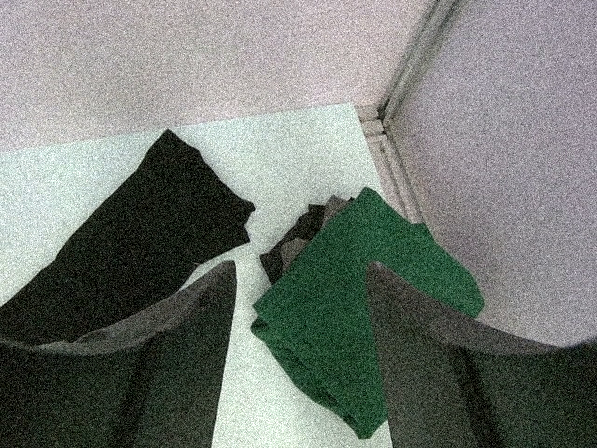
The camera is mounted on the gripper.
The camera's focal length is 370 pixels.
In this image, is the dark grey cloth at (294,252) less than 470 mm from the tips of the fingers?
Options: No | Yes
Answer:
Yes
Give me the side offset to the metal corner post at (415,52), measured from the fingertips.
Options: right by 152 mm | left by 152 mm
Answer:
right by 152 mm
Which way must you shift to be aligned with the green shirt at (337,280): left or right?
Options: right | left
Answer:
right
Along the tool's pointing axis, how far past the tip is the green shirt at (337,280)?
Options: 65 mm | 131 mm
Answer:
131 mm
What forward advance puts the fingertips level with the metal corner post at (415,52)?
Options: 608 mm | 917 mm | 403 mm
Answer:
403 mm
